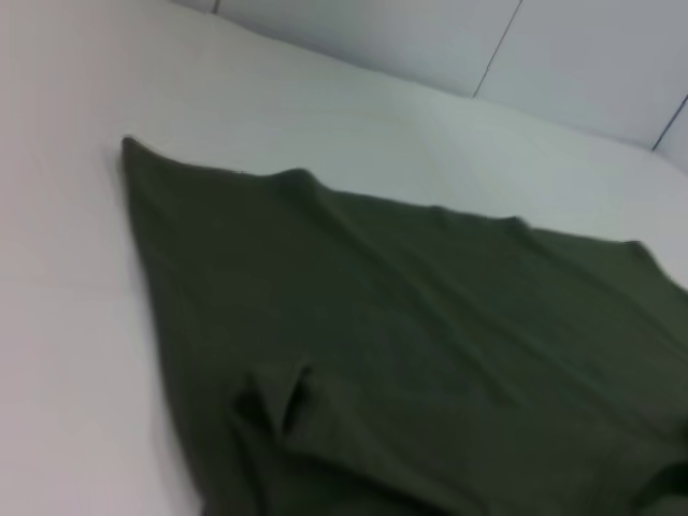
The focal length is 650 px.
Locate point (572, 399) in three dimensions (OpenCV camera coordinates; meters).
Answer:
(0.141, 0.082, 0.395)

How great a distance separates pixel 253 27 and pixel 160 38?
0.613ft

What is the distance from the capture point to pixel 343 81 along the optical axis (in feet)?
2.587

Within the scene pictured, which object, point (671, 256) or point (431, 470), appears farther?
point (671, 256)

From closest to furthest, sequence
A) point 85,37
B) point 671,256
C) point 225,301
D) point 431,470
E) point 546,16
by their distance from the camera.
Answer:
point 431,470, point 225,301, point 85,37, point 671,256, point 546,16

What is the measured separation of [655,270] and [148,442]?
1.752ft

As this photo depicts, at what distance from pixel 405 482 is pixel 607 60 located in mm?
885

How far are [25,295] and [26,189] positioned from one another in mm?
94

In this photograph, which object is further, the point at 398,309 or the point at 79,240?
the point at 398,309

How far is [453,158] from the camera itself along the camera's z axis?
700 millimetres

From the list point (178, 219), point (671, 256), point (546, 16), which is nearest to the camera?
point (178, 219)

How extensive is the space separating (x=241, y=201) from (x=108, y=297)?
0.478ft

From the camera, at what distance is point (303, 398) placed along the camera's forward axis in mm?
310

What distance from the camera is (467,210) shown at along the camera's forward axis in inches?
23.42

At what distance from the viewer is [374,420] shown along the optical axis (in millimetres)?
316

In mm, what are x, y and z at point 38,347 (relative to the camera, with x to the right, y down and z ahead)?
(-126, 36, 279)

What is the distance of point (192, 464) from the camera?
0.259 meters

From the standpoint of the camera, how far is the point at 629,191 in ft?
2.819

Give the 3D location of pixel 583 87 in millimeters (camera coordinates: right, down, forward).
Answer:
(375, -267, 1006)

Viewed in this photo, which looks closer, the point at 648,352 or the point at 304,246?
the point at 304,246

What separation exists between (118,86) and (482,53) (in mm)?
565

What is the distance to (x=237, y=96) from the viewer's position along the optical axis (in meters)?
0.614

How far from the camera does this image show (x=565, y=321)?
479 millimetres
